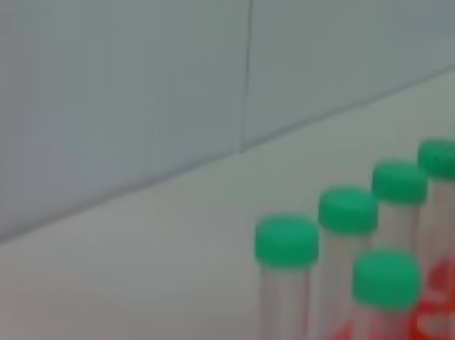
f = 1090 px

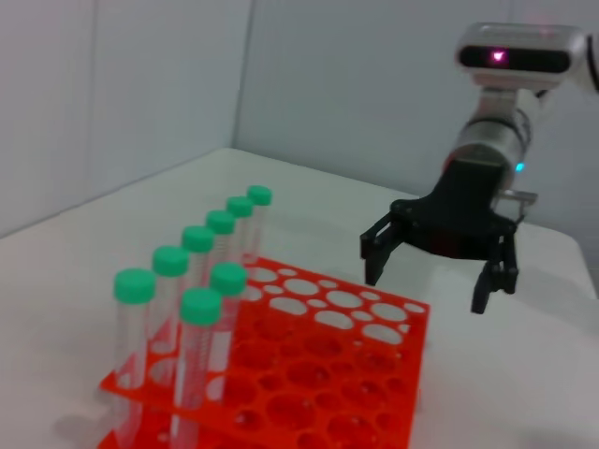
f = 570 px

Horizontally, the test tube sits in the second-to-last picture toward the right.
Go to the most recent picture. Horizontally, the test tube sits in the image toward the left.
